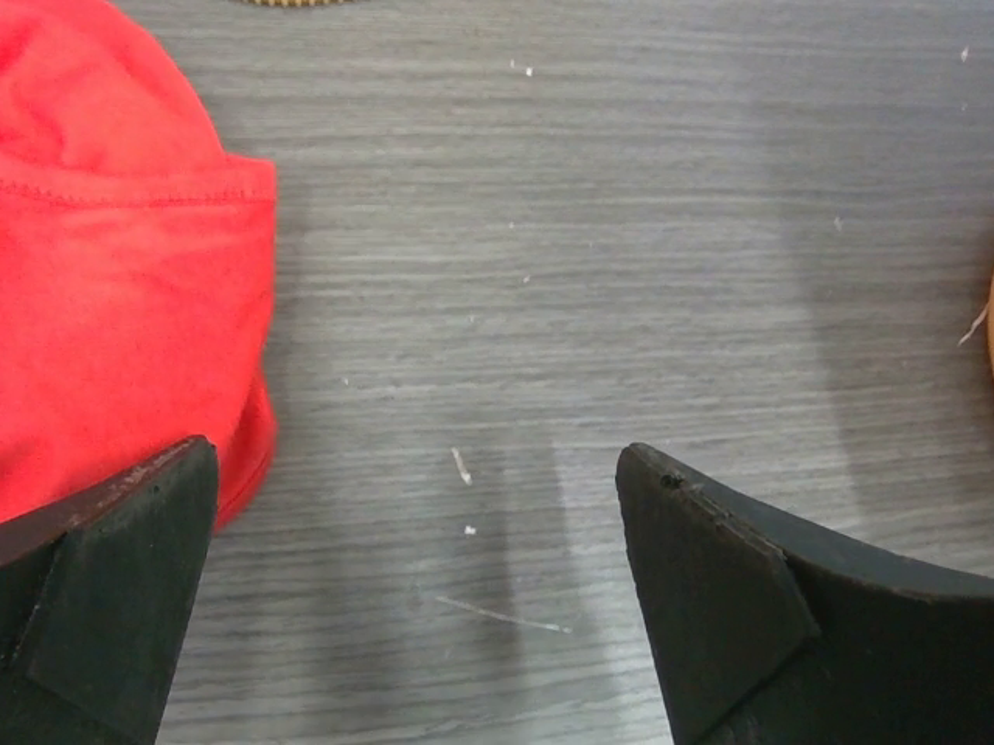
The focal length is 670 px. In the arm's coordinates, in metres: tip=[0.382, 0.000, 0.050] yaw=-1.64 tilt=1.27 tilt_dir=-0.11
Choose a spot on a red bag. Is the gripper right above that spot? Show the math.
Red bag: pixel (24, 218)
Going straight down, the gripper lands at: (405, 492)
Gap right in the image ≈ -0.093 m
Gap up in the image ≈ 0.054 m
Image right, in the arm's axes = (cos(yaw), sin(yaw)) = (cos(-1.64), sin(-1.64)) = (-0.069, -0.998)
Image up, in the arm's axes = (-sin(yaw), cos(yaw)) = (0.998, -0.069)
Move = gap right * image right + gap up * image up = -0.093 * (-0.069, -0.998) + 0.054 * (0.998, -0.069) = (0.060, 0.089) m
New position = tip + move = (0.382, 0.000) + (0.060, 0.089) = (0.442, 0.089) m
Distance to move = sqrt(0.060^2 + 0.089^2) = 0.107 m
Lined up (within 0.02 m)? 0.107 >= 0.02, so no
